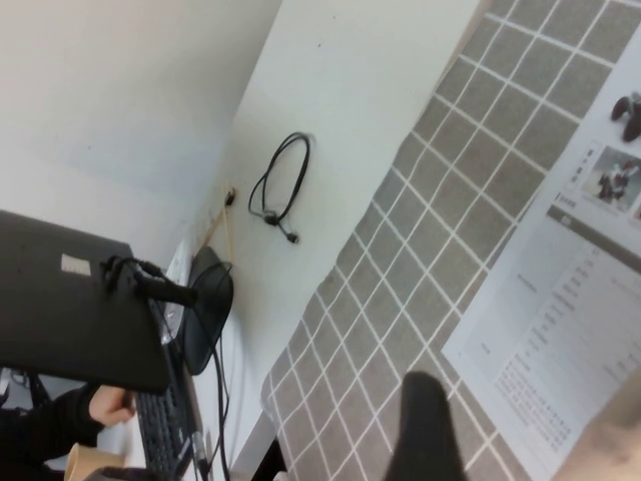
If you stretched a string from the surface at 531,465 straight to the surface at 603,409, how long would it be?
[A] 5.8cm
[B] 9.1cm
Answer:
A
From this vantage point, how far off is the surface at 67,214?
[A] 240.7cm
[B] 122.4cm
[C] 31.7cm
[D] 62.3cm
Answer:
B
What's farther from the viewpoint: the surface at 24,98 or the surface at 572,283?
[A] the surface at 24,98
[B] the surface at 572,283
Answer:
A
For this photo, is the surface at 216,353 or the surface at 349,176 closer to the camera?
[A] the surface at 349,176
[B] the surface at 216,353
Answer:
A
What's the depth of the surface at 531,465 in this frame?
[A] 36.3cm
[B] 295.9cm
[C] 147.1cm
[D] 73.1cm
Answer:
A
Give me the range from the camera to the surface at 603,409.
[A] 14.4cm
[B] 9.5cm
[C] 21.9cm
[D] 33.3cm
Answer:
D
